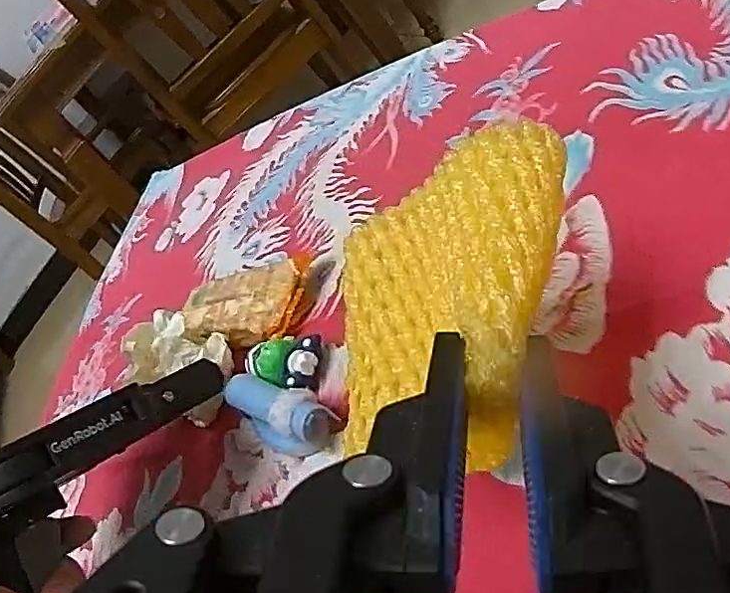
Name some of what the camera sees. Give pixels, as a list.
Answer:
- yellow foam net (447, 264)

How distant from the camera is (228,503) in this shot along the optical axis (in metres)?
0.278

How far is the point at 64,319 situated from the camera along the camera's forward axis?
230.7 cm

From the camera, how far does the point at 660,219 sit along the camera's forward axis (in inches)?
8.35

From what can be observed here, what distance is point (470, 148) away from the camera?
0.157 meters

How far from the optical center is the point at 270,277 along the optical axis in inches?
12.88

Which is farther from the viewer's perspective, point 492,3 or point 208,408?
point 492,3

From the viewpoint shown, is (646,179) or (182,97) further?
(182,97)

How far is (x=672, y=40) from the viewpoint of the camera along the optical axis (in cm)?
25.9

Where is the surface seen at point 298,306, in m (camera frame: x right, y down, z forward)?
(-0.036, 0.006, 0.327)

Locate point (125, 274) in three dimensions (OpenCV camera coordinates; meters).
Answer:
(-0.214, -0.013, 0.517)

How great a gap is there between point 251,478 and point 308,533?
0.218m

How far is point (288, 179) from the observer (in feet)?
1.376

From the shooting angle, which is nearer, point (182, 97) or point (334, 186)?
point (334, 186)

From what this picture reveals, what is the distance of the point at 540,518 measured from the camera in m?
0.076

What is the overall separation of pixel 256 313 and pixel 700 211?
21.8 centimetres

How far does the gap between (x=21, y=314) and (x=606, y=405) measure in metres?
2.842

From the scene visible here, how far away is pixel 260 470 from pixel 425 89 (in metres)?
0.253
